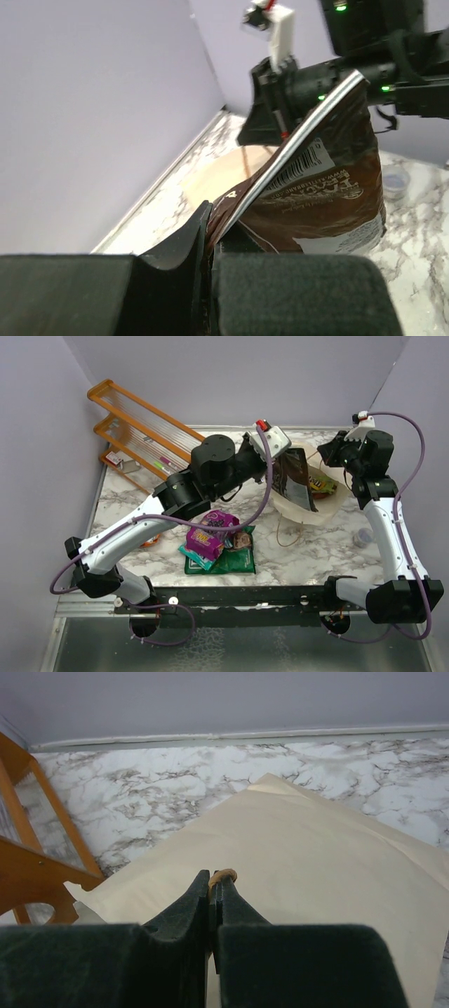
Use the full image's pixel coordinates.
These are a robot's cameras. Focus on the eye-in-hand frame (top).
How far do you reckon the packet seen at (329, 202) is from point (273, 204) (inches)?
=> 1.2 inches
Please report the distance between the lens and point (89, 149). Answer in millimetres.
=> 651 millimetres
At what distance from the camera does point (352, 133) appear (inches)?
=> 4.3 inches
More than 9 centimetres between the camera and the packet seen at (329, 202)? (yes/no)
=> yes
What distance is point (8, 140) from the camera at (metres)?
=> 0.518 metres
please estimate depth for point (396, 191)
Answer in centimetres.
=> 56.2 centimetres
